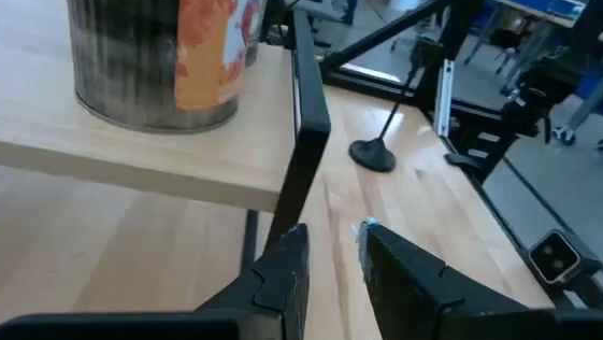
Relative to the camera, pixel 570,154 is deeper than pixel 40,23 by 326.3 cm.
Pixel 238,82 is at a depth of 16.6 cm.
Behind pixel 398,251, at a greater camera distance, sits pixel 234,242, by 21.9 cm.
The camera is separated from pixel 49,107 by 14.2 cm.
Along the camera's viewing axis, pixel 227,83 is 15.6 cm out.
